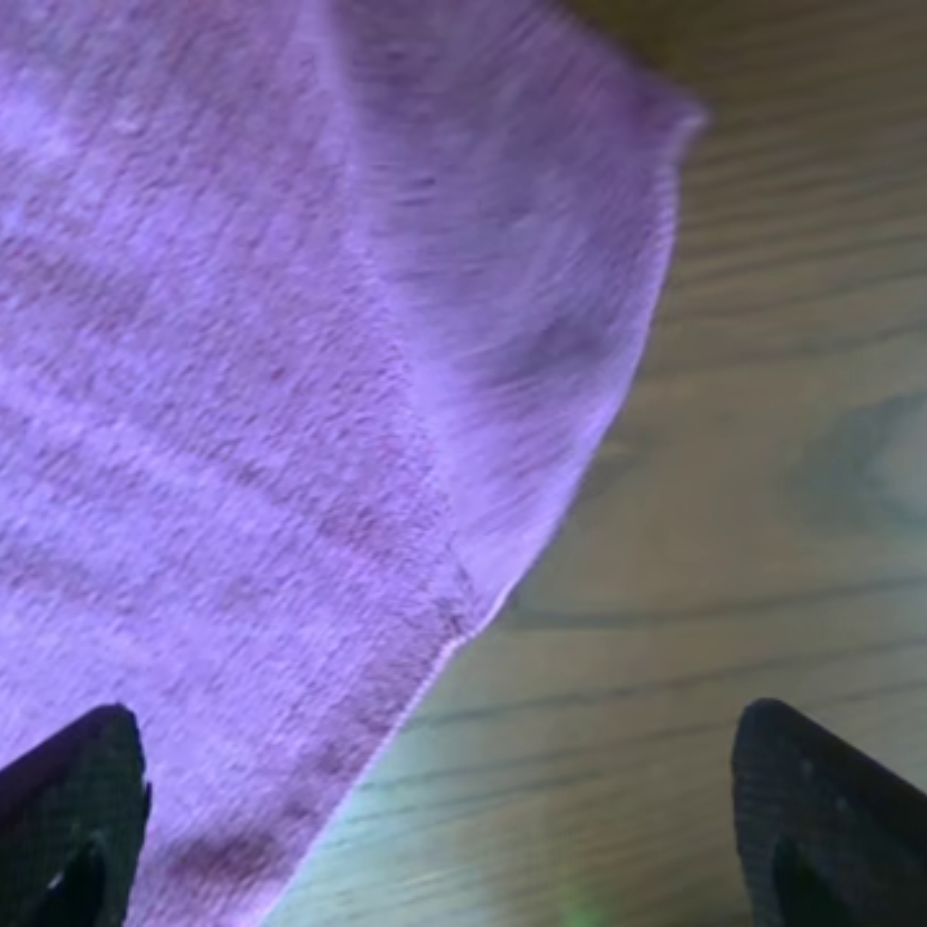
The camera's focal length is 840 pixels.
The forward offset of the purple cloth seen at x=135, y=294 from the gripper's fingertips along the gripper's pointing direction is 106mm.
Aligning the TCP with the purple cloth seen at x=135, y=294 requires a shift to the left.
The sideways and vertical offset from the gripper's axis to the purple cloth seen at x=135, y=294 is 64mm left and 29mm up.
